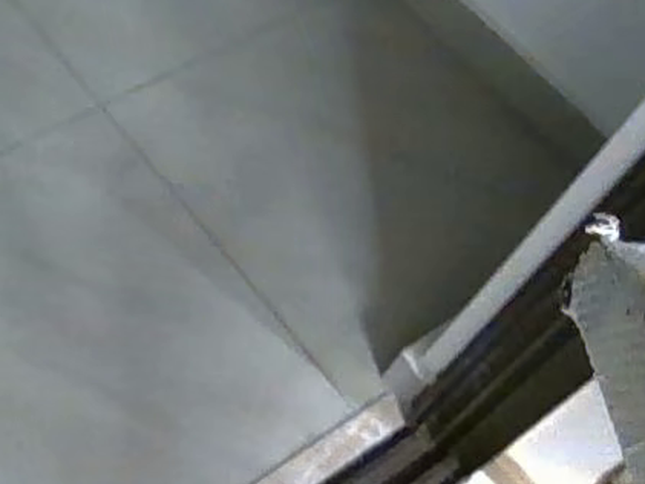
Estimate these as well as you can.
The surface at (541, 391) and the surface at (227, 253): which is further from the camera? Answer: The surface at (227, 253) is the farther one.
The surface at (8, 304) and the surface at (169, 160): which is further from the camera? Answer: The surface at (169, 160) is the farther one.
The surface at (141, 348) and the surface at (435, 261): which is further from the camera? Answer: The surface at (435, 261) is the farther one.
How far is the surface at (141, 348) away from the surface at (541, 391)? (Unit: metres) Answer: About 0.48 m.
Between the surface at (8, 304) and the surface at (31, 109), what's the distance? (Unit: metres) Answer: Estimated: 0.32 m.
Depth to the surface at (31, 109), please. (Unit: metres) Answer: It's about 1.40 m away.
